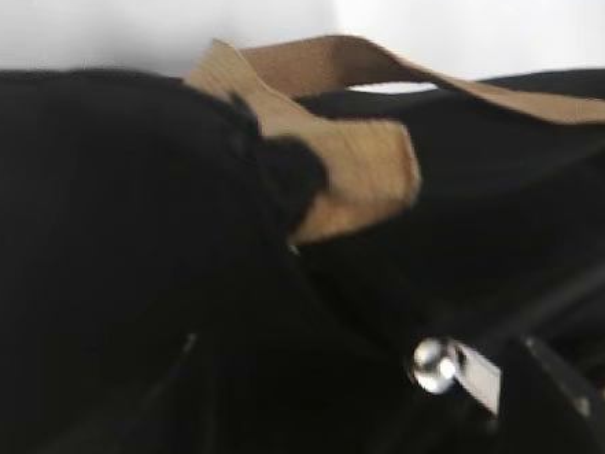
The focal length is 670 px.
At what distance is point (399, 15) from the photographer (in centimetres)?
38.7

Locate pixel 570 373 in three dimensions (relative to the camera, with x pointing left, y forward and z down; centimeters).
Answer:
(-4.1, 10.1, 2.2)

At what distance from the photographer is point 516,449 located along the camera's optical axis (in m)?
0.11

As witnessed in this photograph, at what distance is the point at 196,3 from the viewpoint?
312 millimetres

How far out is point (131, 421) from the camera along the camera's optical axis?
0.290ft

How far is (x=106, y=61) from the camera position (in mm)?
287

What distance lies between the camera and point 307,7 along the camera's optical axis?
349 millimetres

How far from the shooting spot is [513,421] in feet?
0.36

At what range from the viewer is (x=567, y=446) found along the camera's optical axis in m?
0.09

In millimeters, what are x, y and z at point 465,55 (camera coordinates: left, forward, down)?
(-104, 420, -109)

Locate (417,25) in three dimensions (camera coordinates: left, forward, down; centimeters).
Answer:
(-6.9, 39.6, -12.1)

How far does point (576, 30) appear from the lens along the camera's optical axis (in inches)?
19.51
